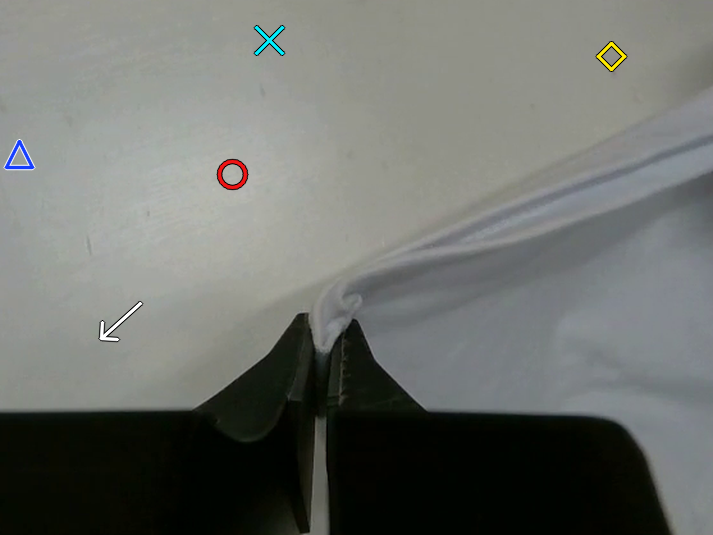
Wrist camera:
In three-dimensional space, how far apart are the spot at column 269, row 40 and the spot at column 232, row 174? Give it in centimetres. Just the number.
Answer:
7.2
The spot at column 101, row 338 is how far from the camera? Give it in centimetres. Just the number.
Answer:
21.4
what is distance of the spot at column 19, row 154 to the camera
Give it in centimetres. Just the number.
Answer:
21.3
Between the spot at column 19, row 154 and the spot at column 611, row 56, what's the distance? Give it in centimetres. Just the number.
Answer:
32.3
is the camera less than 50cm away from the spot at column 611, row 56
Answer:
yes
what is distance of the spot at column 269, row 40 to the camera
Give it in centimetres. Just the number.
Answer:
24.9
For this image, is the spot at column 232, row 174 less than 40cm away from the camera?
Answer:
yes
